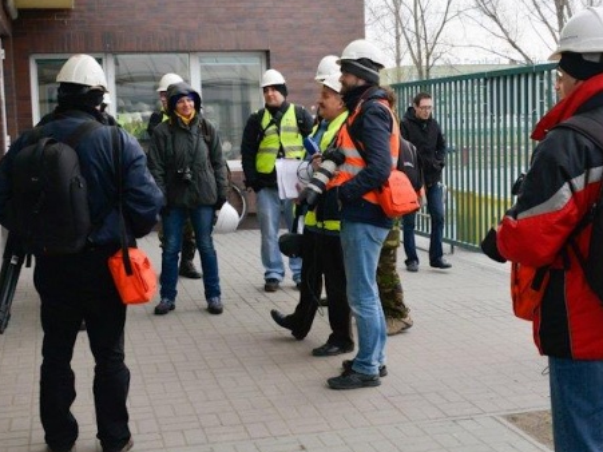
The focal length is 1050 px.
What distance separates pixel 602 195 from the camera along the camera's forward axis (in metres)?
3.32

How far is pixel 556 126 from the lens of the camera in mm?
3416

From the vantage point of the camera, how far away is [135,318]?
883 centimetres

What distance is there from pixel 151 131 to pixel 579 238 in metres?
6.61

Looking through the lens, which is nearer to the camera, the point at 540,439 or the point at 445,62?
the point at 540,439

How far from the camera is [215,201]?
29.3 ft

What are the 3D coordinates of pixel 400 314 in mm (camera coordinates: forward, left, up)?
(8060, -762, -685)

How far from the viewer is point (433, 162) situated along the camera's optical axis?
11261 millimetres

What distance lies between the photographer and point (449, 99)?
1263 cm

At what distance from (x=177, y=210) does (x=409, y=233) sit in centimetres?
327

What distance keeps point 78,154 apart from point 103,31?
10.1m

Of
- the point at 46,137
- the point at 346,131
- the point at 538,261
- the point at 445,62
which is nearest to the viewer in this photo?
the point at 538,261

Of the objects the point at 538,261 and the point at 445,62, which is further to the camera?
the point at 445,62

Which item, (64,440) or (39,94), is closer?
(64,440)

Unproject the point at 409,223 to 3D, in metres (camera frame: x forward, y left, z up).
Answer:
(11.30, -1.17, 0.02)

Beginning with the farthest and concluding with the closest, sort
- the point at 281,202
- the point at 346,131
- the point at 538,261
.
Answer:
the point at 281,202 > the point at 346,131 > the point at 538,261

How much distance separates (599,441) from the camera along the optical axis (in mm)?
3426

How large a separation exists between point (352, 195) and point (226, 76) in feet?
32.1

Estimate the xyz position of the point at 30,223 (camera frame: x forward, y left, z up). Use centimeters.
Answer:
(496, 128, 1)

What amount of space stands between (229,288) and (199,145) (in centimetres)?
183

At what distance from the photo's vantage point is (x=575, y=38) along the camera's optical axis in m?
3.47

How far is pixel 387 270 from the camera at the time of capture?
7769mm

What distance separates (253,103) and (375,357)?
31.9 feet
